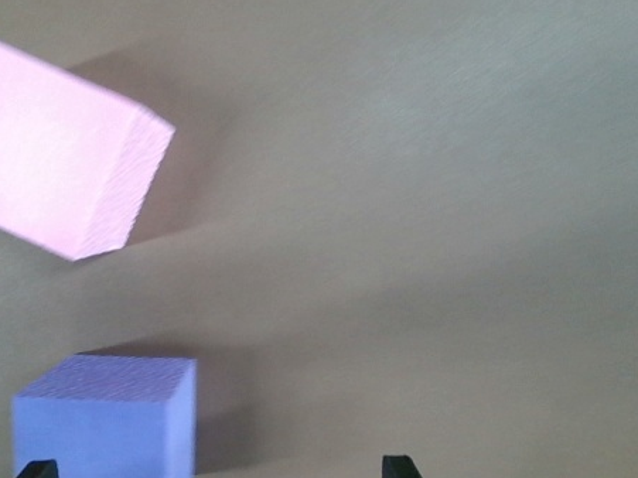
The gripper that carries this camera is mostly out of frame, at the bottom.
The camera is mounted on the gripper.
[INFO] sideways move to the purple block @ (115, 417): left 0.042 m
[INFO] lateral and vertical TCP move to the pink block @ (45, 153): left 0.063 m / up 0.096 m
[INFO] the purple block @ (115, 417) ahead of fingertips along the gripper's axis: 0.041 m
